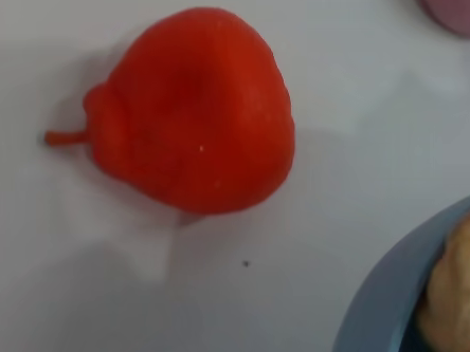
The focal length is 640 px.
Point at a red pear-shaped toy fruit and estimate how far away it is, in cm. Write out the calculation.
Position in the image: (191, 123)
Endpoints: (122, 59), (267, 197)
Size in the image = √((267 − 122)² + (197 − 59)²) = 200 px
Actual size ≈ 8.0 cm
Distance = focal length × actual size / size in the image = 640 × 8.0 / 200 = 25.6 cm
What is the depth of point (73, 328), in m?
0.255
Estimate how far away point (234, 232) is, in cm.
28.5
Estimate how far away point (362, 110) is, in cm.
32.5
